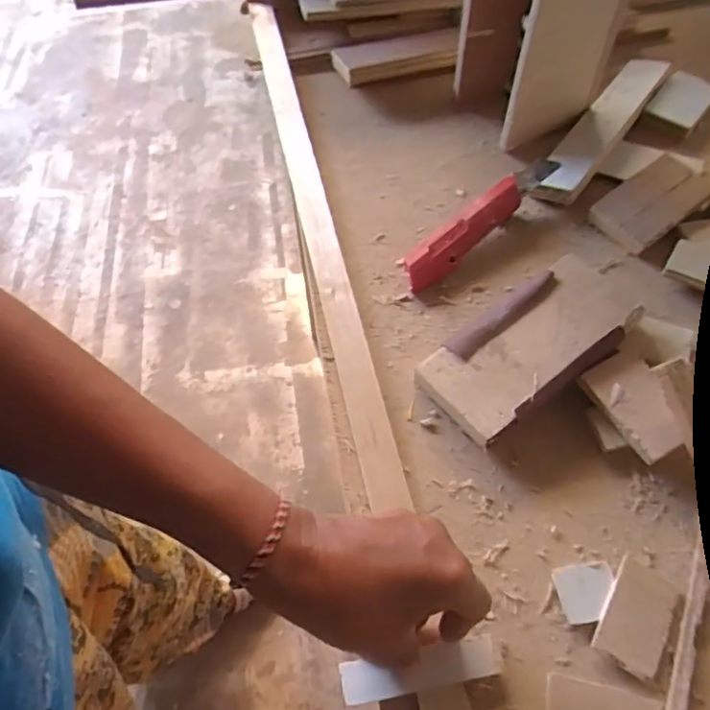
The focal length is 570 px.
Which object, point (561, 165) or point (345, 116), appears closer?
point (561, 165)

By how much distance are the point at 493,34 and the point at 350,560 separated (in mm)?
468

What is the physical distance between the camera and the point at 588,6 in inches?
16.82

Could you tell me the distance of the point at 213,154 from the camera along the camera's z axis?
1.763 metres

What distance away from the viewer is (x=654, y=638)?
30.8 centimetres

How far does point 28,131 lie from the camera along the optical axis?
1929 mm

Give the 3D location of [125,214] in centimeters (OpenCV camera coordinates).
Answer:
(-67.1, -41.0, 167.7)

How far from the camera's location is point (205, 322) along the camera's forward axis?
57.68 inches

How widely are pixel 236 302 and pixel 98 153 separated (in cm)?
79.7

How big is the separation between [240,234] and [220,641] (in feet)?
3.360

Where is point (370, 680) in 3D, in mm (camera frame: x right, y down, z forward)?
(8, 171, 301)

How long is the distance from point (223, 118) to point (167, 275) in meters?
0.636

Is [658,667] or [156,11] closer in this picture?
[658,667]

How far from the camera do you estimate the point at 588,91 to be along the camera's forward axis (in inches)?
19.85

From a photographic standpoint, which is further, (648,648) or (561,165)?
(561,165)

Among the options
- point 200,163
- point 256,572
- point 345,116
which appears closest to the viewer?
point 256,572

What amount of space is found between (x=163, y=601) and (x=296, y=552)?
0.547 meters

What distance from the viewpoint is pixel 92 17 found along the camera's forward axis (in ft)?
7.099

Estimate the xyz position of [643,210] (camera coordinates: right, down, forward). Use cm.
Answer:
(22.9, -11.5, 45.7)

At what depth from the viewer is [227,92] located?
1880 millimetres

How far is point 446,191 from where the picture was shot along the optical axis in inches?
19.65

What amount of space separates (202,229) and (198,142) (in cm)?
36.1

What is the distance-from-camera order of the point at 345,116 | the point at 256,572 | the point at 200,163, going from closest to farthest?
the point at 256,572 < the point at 345,116 < the point at 200,163
